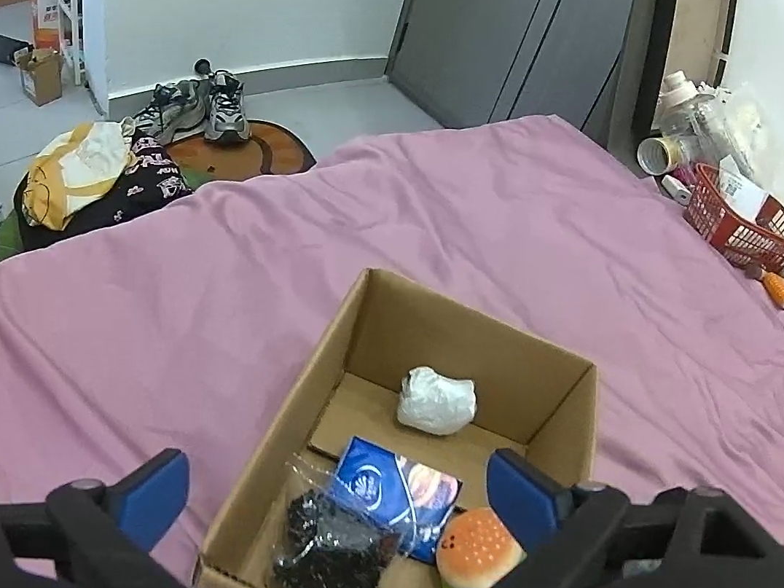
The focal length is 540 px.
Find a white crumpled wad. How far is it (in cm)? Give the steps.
Position in the image: (436, 403)
Edge pixels: (399, 391), (475, 415)
Size in the image = √((475 − 399)² + (415 − 391)²) = 80 px
Physical size ≈ 4.8 cm
Distance from the camera = focal length × physical size / size in the image = 540 × 4.8 / 80 = 32.4 cm
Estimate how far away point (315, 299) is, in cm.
38.8
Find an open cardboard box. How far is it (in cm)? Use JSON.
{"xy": [559, 418], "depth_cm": 30.1}
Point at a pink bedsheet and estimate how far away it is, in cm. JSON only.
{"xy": [57, 364], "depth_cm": 31.2}
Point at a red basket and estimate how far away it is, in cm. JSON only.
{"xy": [743, 222], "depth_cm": 51.8}
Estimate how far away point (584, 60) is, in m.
1.05
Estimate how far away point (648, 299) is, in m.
0.46
